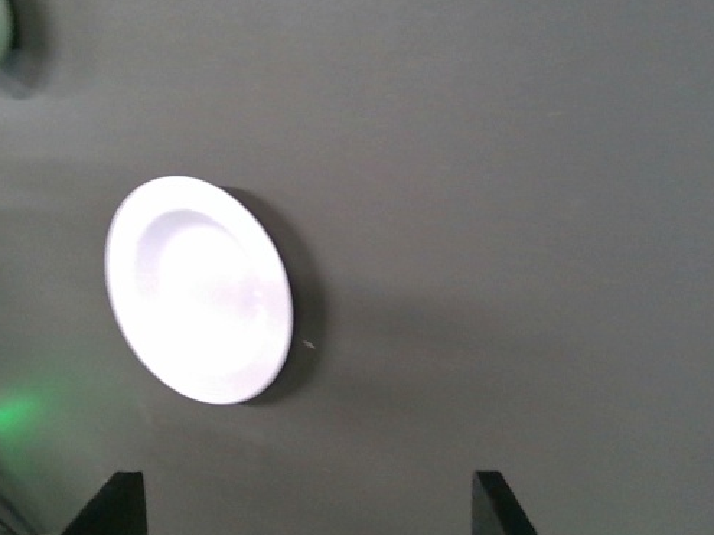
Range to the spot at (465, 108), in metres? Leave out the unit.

0.406

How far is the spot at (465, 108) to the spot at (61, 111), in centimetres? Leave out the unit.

43.2

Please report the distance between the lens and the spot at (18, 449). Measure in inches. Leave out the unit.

30.9

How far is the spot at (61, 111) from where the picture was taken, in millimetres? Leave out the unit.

583

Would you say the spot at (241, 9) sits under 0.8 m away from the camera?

yes

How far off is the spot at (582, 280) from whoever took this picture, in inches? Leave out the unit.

15.7

